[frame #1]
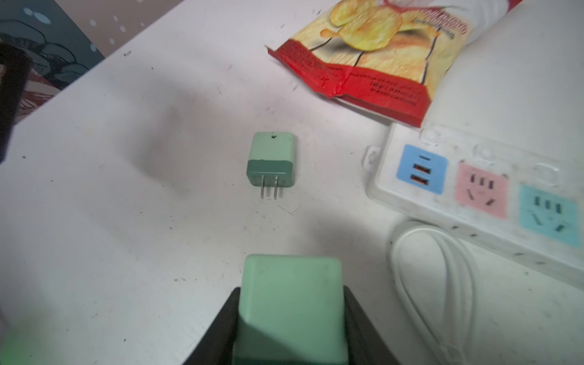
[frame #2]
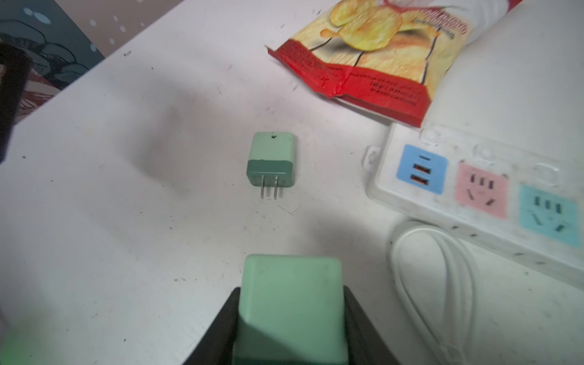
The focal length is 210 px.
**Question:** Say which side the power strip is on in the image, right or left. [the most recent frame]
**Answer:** right

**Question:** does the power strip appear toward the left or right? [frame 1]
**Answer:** right

